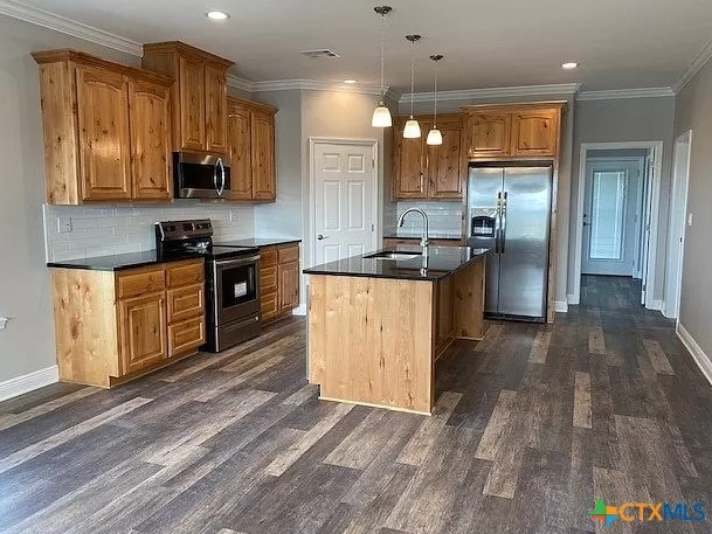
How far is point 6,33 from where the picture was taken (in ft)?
12.3

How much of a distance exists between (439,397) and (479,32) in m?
2.78

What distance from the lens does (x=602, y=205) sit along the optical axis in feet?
33.0

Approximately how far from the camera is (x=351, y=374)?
12.5ft

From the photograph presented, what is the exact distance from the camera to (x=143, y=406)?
3.76 meters

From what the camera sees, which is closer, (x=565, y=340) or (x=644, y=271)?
(x=565, y=340)

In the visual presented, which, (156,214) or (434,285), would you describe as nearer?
(434,285)

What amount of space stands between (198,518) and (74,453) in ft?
3.41

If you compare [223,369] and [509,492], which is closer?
[509,492]

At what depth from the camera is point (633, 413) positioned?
3.65 m

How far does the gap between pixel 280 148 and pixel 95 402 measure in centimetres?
362

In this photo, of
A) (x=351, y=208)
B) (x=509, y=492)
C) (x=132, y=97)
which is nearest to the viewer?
(x=509, y=492)

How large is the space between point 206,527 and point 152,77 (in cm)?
351

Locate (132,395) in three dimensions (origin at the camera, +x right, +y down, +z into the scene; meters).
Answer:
(-1.56, 0.90, 3.96)

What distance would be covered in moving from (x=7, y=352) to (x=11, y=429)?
730 mm

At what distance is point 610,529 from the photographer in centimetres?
237

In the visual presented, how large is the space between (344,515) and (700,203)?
14.3 ft

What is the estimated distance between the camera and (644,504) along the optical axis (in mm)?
2568

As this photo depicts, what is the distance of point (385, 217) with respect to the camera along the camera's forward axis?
7.07 metres

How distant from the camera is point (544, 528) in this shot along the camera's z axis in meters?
2.37

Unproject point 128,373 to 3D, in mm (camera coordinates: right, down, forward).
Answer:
(-1663, 776, 4136)

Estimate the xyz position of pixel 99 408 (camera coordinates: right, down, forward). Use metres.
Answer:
(-1.68, 0.93, 3.71)

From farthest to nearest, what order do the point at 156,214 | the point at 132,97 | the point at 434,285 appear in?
the point at 156,214
the point at 132,97
the point at 434,285
